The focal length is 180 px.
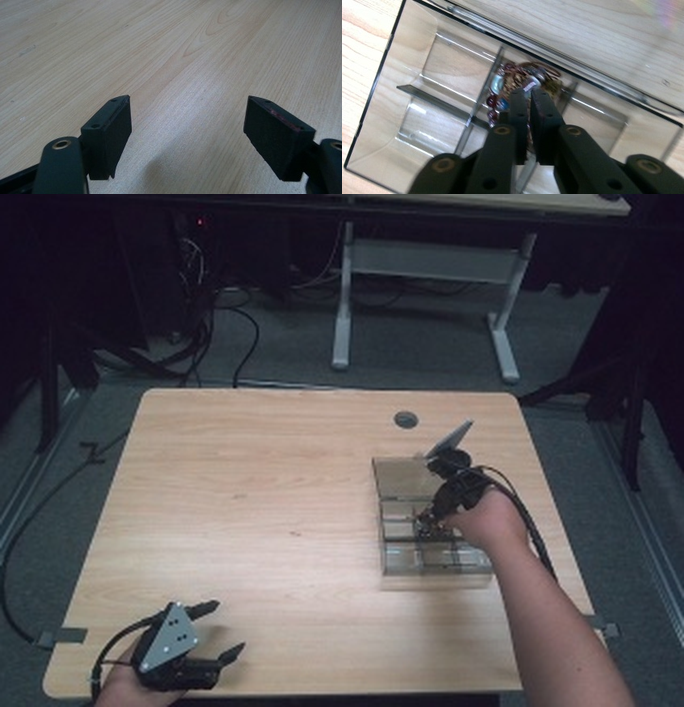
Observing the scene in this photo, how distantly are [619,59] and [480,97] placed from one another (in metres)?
0.118

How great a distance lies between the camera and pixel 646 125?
0.146 metres

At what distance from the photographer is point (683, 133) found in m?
0.146

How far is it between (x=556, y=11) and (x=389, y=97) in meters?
0.163

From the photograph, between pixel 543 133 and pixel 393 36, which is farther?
pixel 393 36

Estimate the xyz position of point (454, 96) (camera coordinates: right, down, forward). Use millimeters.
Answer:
(-51, 0, 153)

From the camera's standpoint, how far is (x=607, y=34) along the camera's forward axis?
0.140 metres

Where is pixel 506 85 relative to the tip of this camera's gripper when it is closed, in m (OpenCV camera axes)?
(-0.014, -0.015, 0.023)

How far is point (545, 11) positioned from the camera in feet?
0.463

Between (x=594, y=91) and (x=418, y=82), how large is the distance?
0.494ft

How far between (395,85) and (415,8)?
69mm

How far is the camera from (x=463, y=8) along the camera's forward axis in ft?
0.472

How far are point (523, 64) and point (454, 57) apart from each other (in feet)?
0.194

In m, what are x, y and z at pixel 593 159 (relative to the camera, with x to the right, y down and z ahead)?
(0.026, 0.020, 0.055)

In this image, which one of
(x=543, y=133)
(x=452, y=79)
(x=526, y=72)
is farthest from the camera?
(x=452, y=79)

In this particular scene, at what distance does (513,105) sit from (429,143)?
0.113 metres

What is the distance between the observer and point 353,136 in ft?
0.542

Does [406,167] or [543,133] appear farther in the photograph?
[406,167]

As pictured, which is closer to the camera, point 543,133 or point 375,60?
point 543,133

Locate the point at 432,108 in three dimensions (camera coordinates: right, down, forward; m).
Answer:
(-0.072, 0.010, 0.156)

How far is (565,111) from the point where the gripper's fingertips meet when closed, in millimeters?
50

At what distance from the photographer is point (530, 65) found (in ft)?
0.443

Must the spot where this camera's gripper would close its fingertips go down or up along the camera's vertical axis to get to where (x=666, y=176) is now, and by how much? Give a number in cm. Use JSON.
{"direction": "down", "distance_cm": 1.7}

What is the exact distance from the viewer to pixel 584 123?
5.84 inches

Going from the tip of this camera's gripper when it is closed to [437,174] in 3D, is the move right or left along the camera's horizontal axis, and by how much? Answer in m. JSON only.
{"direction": "left", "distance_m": 0.031}

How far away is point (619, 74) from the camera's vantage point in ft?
0.472

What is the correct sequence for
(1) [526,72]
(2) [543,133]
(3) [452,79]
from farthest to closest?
(3) [452,79] → (1) [526,72] → (2) [543,133]
